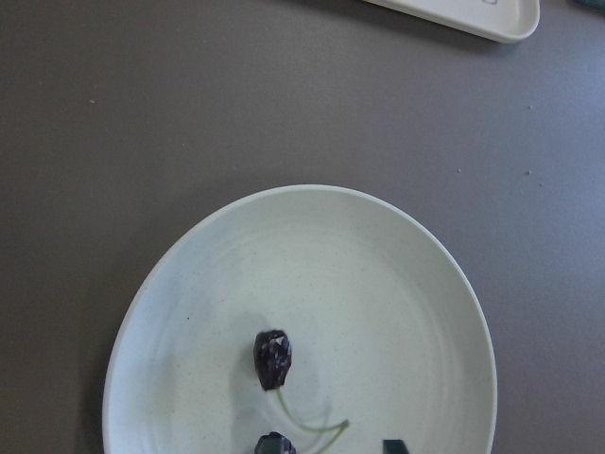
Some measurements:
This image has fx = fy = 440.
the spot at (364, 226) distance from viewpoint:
9.8 in
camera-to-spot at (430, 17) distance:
12.2 in
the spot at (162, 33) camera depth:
9.7 in
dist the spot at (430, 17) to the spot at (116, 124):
8.8 in
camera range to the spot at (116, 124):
9.0 in
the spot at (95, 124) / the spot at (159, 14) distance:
3.0 in
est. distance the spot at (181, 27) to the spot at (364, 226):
6.1 in
